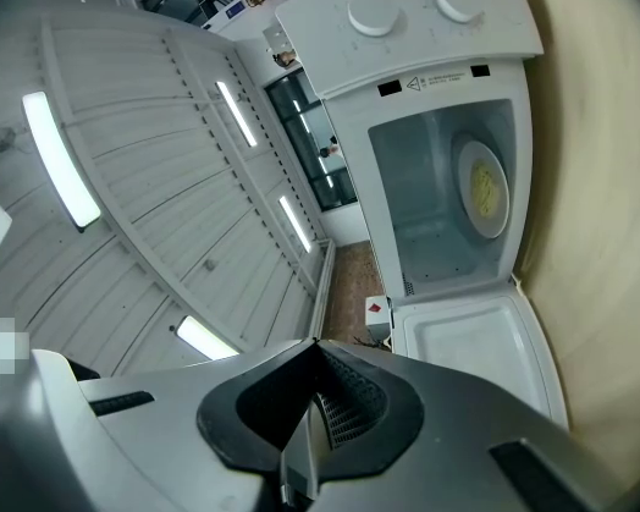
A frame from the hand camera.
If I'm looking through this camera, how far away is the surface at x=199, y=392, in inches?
roughly 1.9 in

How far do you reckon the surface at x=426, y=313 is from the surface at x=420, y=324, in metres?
roughly 0.018 m

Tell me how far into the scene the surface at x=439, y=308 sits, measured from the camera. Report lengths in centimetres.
roughly 21.3 cm

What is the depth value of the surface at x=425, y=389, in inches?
roughly 2.1 in

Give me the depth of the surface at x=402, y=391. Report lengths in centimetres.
roughly 5.5 cm

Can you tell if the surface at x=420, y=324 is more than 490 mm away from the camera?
no

